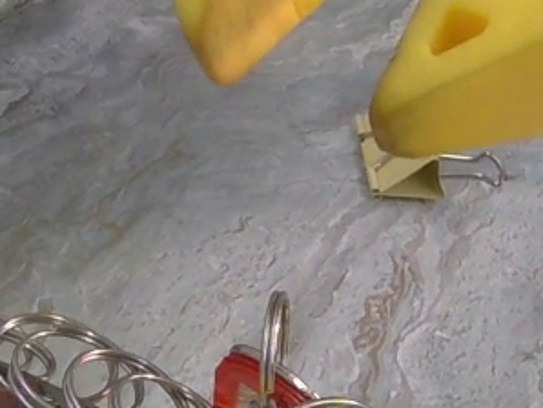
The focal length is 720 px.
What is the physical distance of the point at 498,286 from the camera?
11.61 inches

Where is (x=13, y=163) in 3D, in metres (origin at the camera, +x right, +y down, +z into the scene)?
(-0.111, -0.018, 0.303)

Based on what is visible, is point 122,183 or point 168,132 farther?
point 168,132

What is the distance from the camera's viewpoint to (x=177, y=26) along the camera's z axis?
1.272ft

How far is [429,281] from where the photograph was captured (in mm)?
292

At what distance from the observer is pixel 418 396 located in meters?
0.26

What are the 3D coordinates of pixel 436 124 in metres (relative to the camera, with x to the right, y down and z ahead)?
(0.020, -0.010, 0.088)

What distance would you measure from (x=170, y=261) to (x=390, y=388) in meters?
0.10

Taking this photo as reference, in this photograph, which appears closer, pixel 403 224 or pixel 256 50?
pixel 256 50

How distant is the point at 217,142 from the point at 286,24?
21.5 centimetres

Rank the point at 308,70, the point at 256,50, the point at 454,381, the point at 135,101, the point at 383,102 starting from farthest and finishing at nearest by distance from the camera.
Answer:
the point at 308,70 → the point at 135,101 → the point at 454,381 → the point at 256,50 → the point at 383,102

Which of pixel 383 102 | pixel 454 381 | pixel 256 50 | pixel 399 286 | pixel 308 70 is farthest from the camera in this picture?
pixel 308 70

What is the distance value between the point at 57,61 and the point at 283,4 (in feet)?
0.88

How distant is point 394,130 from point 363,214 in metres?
0.23

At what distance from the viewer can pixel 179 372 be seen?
24.8 cm

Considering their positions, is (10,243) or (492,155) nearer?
(10,243)

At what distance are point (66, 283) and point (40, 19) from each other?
17.5cm

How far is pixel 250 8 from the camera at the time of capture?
10.4cm

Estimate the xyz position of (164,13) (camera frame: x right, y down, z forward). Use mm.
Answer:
(-59, -105, 394)

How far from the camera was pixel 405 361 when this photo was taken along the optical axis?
0.866 ft

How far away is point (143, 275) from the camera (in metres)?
0.27

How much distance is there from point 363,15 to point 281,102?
0.10m

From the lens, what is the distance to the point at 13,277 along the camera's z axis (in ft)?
0.86
